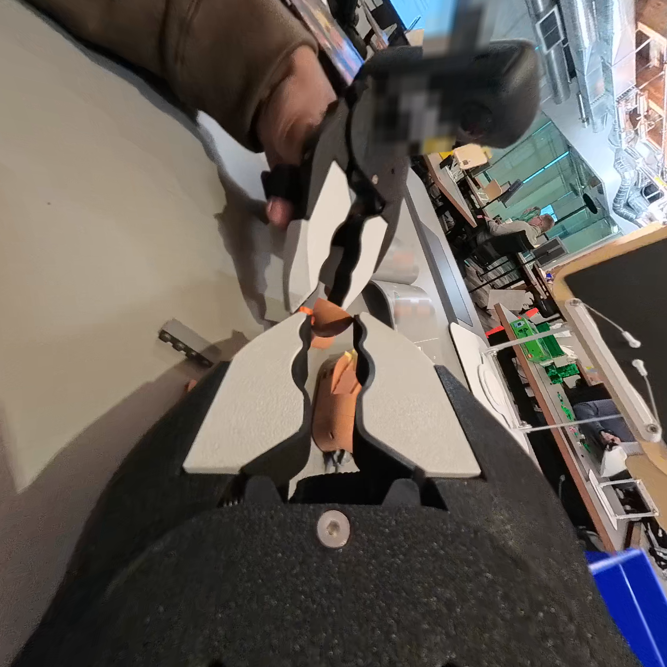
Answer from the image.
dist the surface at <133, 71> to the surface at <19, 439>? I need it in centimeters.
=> Approximately 27 cm.
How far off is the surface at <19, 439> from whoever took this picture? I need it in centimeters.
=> About 10 cm from the camera.
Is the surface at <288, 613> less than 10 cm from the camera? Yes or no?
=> yes
